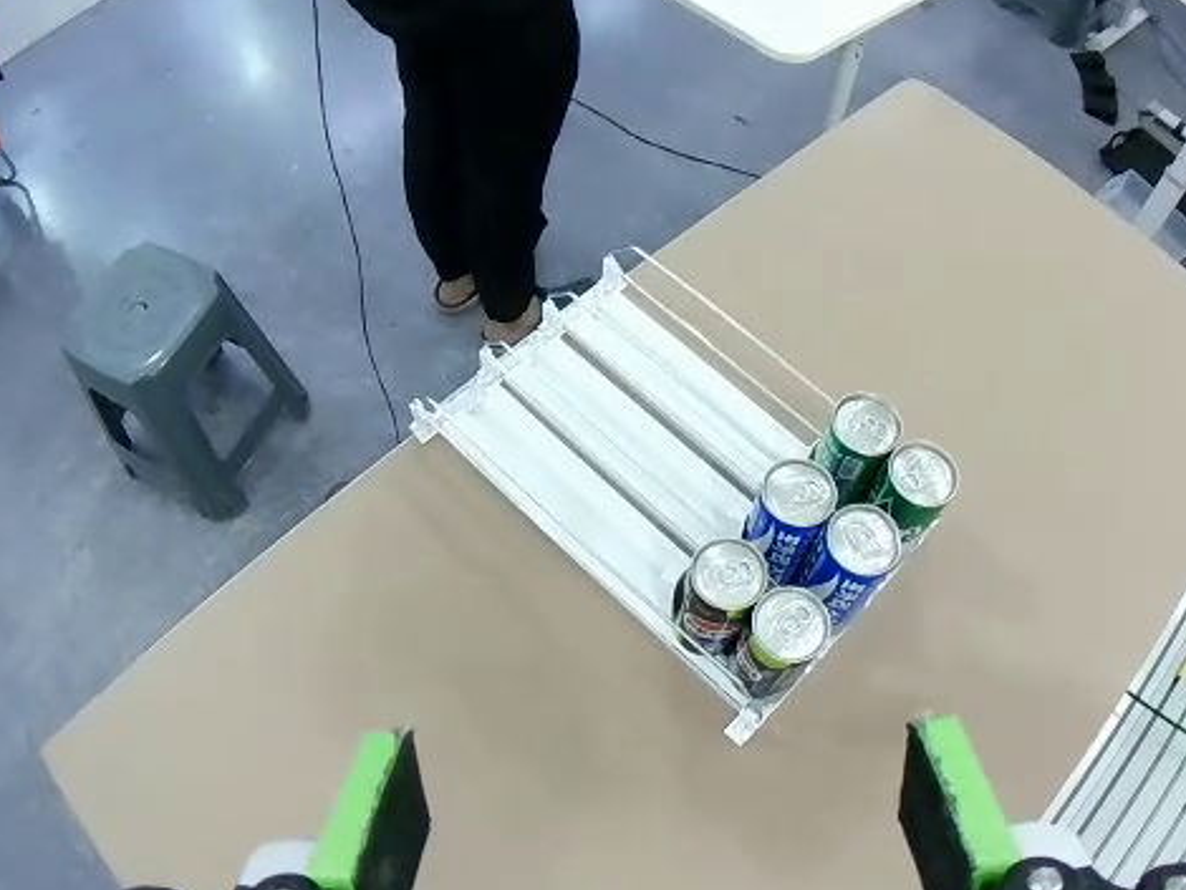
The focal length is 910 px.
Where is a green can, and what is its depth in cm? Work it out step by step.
Pixel: (866, 427)
Edges: (824, 434), (883, 463)
Size in the image = √((883 - 824)² + (463 - 434)²) = 66 px
Physical size ≈ 4.6 cm
Depth = focal length · physical size / size in the image = 910 · 4.6 / 66 = 63.4 cm
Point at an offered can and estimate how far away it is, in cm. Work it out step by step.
Pixel: (793, 508)
Edges: (757, 502), (816, 536)
Size in the image = √((816 - 757)² + (536 - 502)²) = 68 px
Physical size ≈ 4.6 cm
Depth = focal length · physical size / size in the image = 910 · 4.6 / 68 = 61.6 cm
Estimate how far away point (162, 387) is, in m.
1.330
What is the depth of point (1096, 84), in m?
2.467
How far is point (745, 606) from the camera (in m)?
0.584
